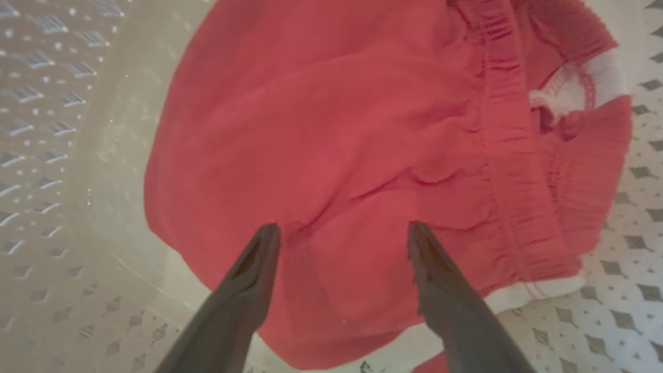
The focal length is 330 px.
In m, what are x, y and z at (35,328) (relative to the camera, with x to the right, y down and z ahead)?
(-0.121, 0.058, 0.134)

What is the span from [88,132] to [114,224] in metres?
0.04

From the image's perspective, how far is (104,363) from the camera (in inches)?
5.85

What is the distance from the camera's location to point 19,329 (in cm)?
12.9

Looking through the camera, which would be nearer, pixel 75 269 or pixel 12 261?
pixel 12 261

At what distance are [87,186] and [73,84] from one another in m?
0.04

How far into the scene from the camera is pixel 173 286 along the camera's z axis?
0.17m

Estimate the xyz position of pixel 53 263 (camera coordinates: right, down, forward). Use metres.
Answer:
(-0.119, 0.033, 0.142)

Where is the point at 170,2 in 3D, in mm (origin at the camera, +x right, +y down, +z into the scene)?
(-59, -67, 122)

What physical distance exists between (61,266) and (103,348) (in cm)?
4.3

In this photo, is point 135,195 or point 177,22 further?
point 135,195

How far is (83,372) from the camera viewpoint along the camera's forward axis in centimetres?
14.1

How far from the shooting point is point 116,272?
0.16 m

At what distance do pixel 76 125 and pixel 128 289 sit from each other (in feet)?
0.27

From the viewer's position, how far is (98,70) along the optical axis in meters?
0.12

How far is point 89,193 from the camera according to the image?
0.14m

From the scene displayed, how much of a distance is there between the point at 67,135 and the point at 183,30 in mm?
59

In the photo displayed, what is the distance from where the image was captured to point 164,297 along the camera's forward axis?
0.17 m

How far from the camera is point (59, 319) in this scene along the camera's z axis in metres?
0.14

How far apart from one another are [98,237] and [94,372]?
6.0 centimetres
